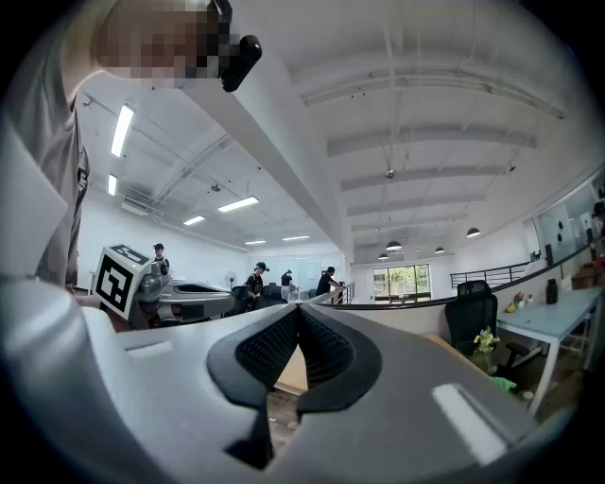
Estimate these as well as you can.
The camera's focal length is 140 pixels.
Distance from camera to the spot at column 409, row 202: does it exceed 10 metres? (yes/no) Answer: No.
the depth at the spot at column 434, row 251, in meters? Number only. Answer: 5.47
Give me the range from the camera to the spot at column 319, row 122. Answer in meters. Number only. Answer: 2.01
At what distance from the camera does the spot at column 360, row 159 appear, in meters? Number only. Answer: 2.83
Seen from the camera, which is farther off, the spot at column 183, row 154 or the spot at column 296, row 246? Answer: spot at column 296, row 246
